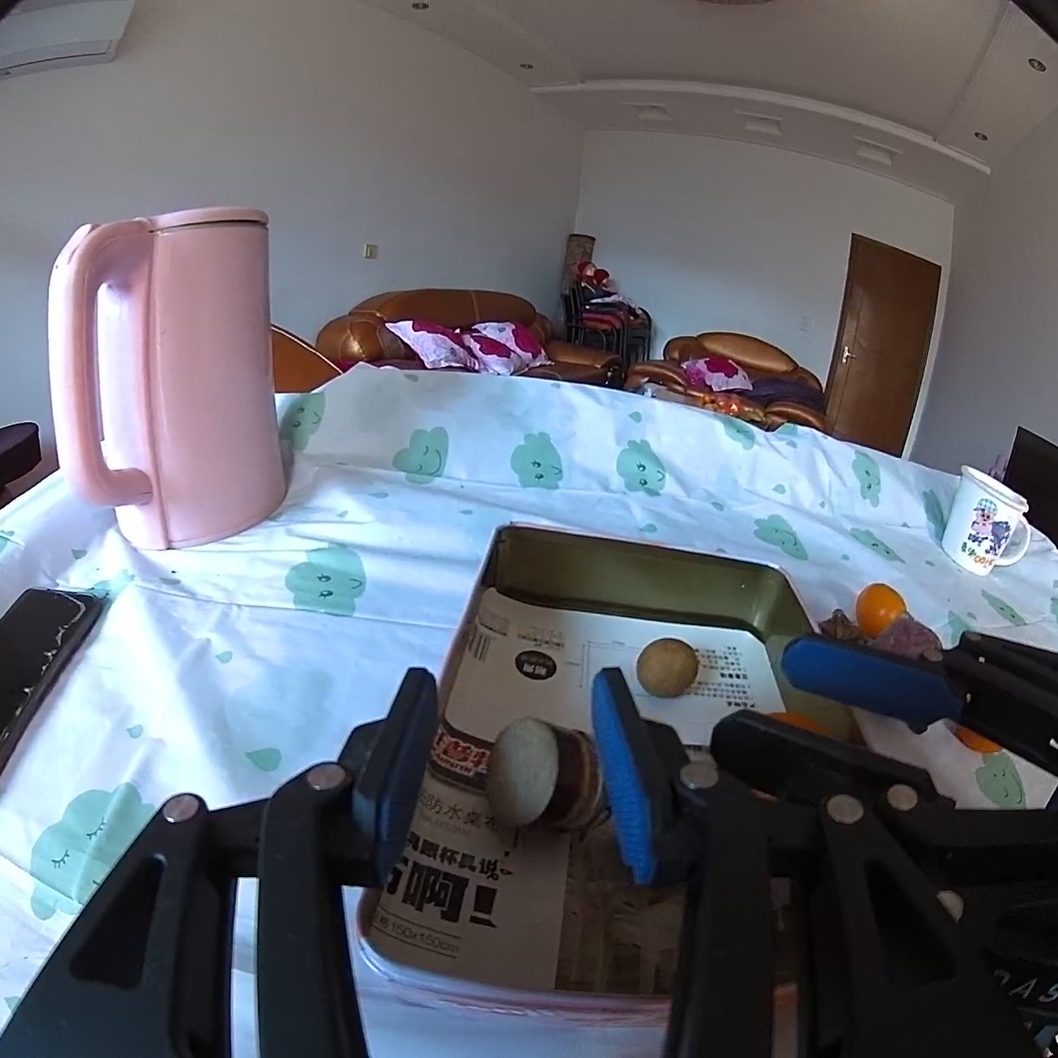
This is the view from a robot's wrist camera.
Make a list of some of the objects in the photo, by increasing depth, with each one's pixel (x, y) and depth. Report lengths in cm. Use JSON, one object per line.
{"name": "brown ball", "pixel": [666, 667], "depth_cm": 20.0}
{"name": "pink electric kettle", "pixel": [160, 359], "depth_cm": 21.9}
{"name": "orange fruit", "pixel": [878, 605], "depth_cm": 25.0}
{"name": "brown leather sofa", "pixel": [360, 334], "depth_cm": 228.6}
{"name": "pink and white pillow", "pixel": [438, 346], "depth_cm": 231.1}
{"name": "pink and white pillow", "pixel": [504, 348], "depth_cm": 279.1}
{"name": "brown wooden door", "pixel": [890, 300], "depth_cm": 288.3}
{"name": "pink and white pillow", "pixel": [714, 373], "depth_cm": 321.8}
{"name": "brown leather sofa", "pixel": [758, 358], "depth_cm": 336.5}

